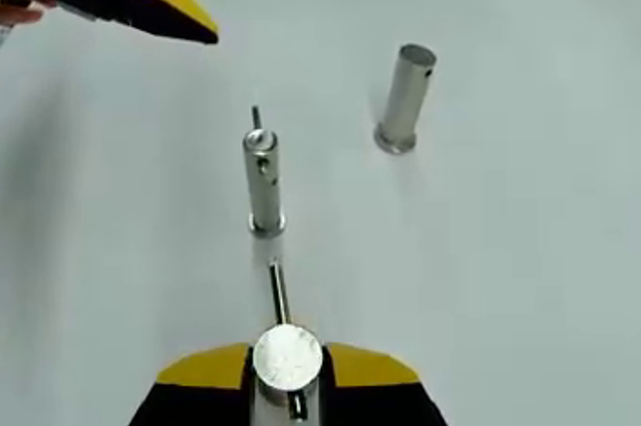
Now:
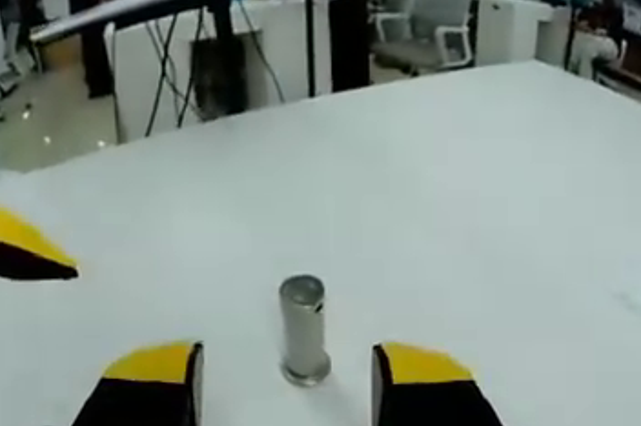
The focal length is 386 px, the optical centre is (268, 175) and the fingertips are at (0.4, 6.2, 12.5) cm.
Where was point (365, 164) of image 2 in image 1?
[474, 10]
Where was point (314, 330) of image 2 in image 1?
[418, 97]
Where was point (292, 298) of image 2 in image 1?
[409, 57]
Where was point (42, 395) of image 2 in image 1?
[142, 140]
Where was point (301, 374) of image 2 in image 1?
[390, 139]
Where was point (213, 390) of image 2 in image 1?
[305, 138]
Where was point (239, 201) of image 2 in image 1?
[358, 5]
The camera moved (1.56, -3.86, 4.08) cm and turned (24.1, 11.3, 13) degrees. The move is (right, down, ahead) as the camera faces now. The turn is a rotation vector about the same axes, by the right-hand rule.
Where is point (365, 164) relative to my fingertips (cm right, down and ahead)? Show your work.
Match in image 1: (474, 10)
Lens distortion: too large to triangulate
Estimated depth ≈ 36.8 cm
Right of the camera ≈ 9.4 cm
Down from the camera ≈ -1.0 cm
From the fingertips = (right, down, depth) − fingertips = (9.4, -1.0, 36.8) − (0.4, 6.2, 12.5) = (9.0, -7.2, 24.3) cm
If I closed now, would that point be between the fingertips? no
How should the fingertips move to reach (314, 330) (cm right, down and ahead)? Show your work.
Match in image 1: (418, 97)
Lens distortion: too large to triangulate
Estimated depth ≈ 15.8 cm
Right of the camera ≈ 2.0 cm
Down from the camera ≈ 6.8 cm
From the fingertips = (right, down, depth) − fingertips = (2.0, 6.8, 15.8) − (0.4, 6.2, 12.5) = (1.6, 0.6, 3.3) cm
If I closed now, would that point be between the fingertips? no
